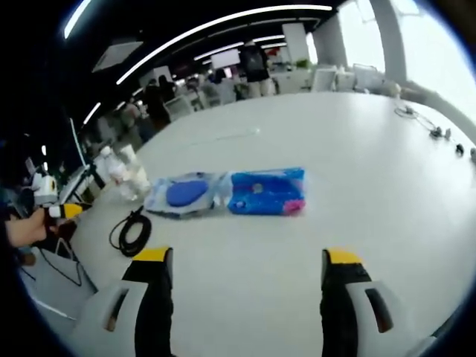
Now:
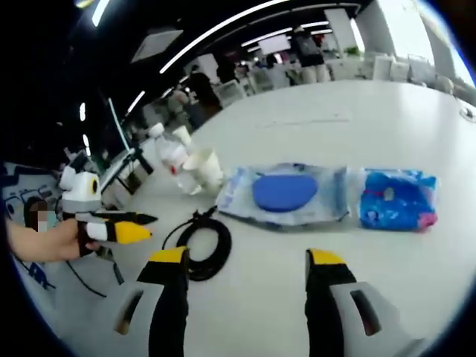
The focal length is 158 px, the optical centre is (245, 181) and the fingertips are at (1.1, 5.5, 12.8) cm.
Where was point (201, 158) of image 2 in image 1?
[134, 172]
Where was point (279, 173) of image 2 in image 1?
[186, 180]
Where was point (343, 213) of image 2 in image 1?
[211, 203]
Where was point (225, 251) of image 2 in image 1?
[146, 235]
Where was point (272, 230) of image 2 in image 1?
[175, 218]
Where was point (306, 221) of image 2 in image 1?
[192, 210]
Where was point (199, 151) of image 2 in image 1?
[133, 167]
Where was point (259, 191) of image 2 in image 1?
[170, 193]
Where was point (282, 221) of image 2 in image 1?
[178, 211]
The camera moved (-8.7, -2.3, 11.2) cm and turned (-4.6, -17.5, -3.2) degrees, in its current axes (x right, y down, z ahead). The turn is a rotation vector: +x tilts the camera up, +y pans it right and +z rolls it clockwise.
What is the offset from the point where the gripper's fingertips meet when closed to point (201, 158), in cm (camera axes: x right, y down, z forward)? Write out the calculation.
Same point in image 1: (134, 172)
Lens distortion: too large to triangulate
Depth by eye ≈ 31.2 cm
Right of the camera ≈ -8.9 cm
Down from the camera ≈ -4.6 cm
From the fingertips = (right, down, depth) - fingertips = (-8.9, -4.6, 31.2) - (1.1, 5.5, 12.8) = (-10.0, -10.1, 18.4) cm
Would closing now pinch that exact spot? no
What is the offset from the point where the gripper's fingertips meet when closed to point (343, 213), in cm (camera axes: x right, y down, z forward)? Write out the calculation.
Same point in image 1: (211, 203)
Lens distortion: too large to triangulate
Depth by eye ≈ 15.3 cm
Right of the camera ≈ 11.2 cm
Down from the camera ≈ 3.7 cm
From the fingertips = (right, down, depth) - fingertips = (11.2, 3.7, 15.3) - (1.1, 5.5, 12.8) = (10.1, -1.8, 2.5) cm
Would closing now pinch that exact spot? no
